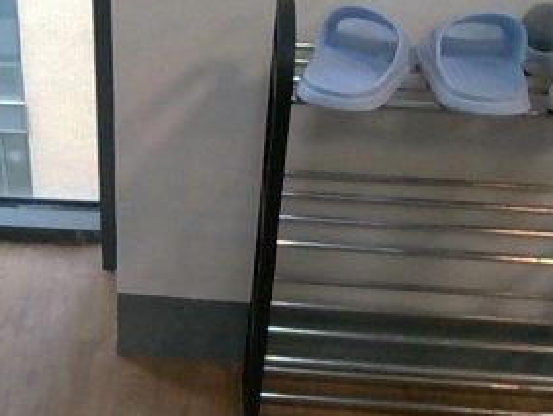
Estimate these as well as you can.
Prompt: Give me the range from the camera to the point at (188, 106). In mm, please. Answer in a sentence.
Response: Seen from the camera, the point at (188, 106) lies at a depth of 1020 mm.

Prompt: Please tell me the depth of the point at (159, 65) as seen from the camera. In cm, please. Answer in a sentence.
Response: The point at (159, 65) lies at roughly 99.4 cm from the camera.

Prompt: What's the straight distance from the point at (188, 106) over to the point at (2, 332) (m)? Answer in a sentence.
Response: From the point at (188, 106) to the point at (2, 332) it is 0.465 m.

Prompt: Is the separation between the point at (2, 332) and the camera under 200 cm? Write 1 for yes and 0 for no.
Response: 1

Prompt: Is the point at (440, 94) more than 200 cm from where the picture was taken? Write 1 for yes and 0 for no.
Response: 0

